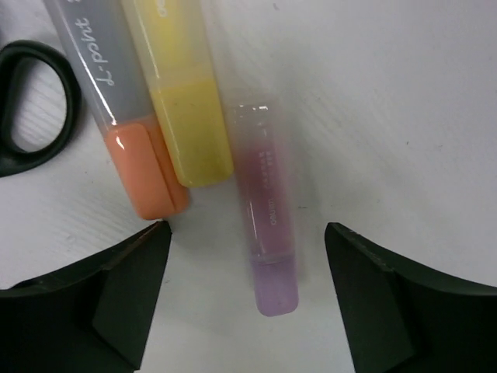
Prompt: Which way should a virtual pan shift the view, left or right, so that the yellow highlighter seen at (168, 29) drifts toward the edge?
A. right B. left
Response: A.

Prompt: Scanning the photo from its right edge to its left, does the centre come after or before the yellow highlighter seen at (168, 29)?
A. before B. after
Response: A.

